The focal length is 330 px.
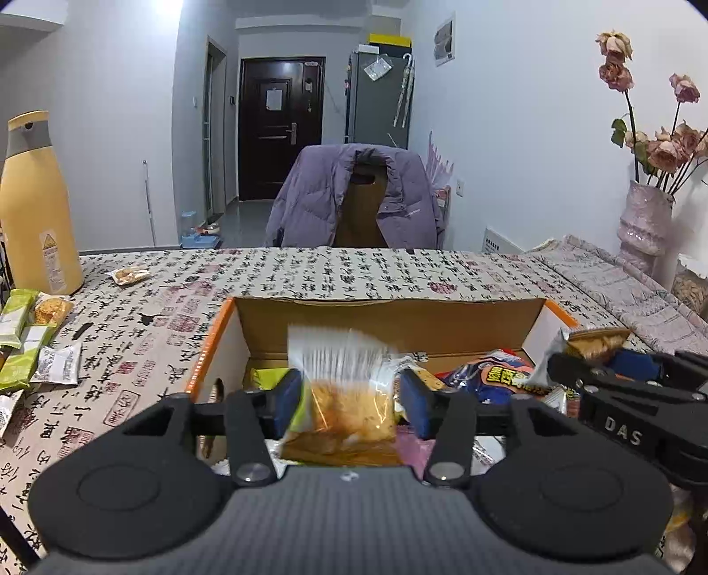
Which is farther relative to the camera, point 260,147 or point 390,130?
point 260,147

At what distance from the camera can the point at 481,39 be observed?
4.226ft

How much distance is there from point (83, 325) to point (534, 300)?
0.55 metres

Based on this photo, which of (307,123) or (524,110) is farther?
(307,123)

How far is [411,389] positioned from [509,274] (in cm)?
53.6

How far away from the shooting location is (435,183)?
7.142ft

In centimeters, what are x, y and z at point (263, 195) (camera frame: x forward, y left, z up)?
(445.2, 125.3, 141.4)

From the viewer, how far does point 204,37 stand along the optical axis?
2240mm

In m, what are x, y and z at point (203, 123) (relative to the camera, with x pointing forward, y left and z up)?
(2.866, 1.534, 1.785)

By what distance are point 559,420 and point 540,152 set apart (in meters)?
1.33

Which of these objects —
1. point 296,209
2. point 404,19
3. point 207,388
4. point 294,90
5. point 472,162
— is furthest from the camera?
point 294,90

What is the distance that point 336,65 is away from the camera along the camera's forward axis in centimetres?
373.8

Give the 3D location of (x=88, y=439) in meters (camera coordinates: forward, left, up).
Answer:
(0.192, 0.222, -0.122)

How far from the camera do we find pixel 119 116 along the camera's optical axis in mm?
1890

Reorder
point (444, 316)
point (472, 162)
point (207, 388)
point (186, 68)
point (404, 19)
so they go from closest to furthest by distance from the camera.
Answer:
point (207, 388) → point (444, 316) → point (472, 162) → point (186, 68) → point (404, 19)

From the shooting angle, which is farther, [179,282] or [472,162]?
[472,162]

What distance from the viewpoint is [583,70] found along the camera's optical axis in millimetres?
702

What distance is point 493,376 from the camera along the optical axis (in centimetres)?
24.7

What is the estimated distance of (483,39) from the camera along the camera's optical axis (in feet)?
4.15

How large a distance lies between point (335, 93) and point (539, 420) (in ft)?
15.72

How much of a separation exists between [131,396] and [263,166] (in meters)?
4.56

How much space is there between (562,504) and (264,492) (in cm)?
5.5

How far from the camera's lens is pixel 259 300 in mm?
289
